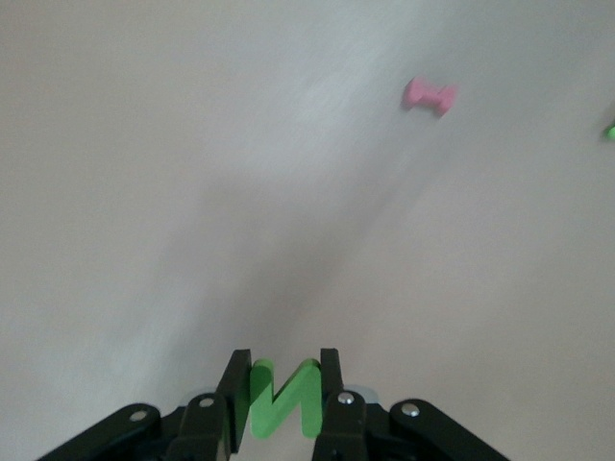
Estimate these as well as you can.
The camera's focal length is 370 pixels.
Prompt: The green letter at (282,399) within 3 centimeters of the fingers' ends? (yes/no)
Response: Yes.

